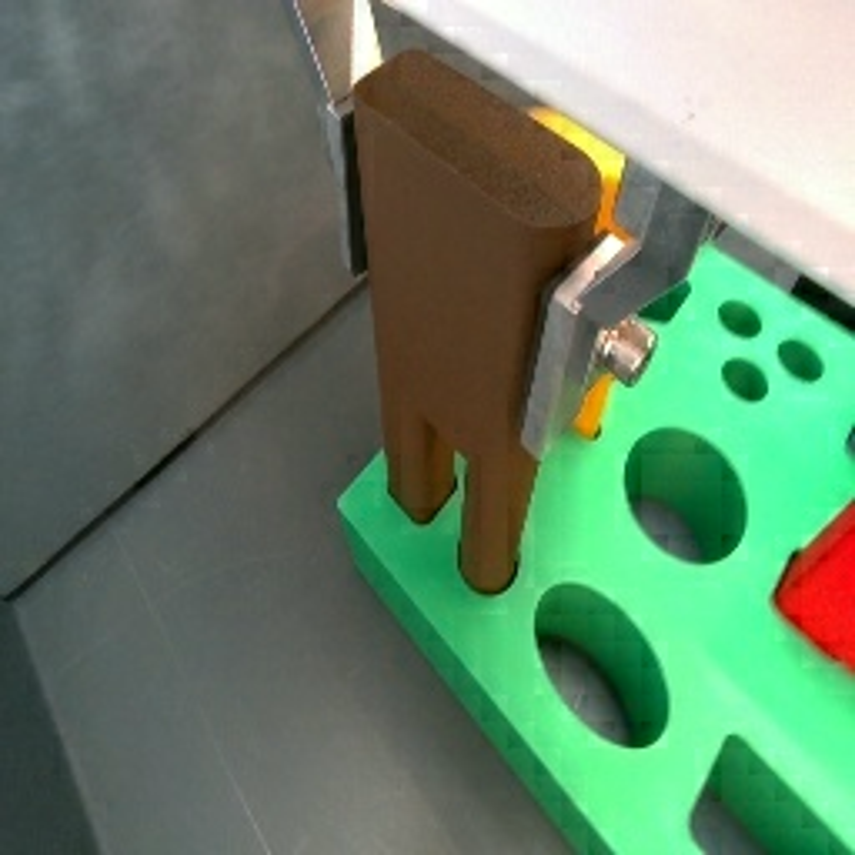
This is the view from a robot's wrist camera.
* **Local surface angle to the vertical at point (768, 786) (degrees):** 0
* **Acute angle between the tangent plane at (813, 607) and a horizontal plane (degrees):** 89
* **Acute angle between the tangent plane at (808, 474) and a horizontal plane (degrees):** 0
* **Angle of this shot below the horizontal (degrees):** 55
